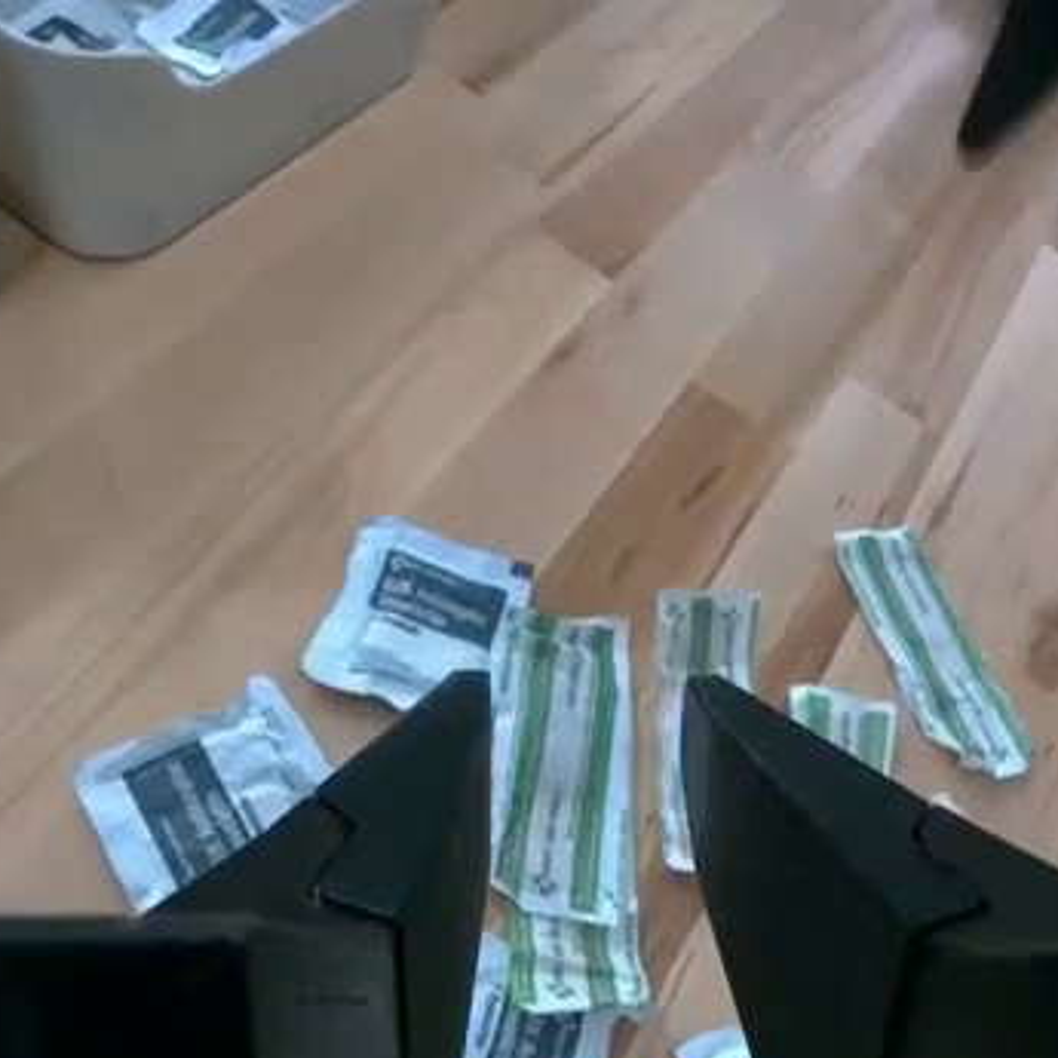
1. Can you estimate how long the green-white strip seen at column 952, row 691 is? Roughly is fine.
about 3 in
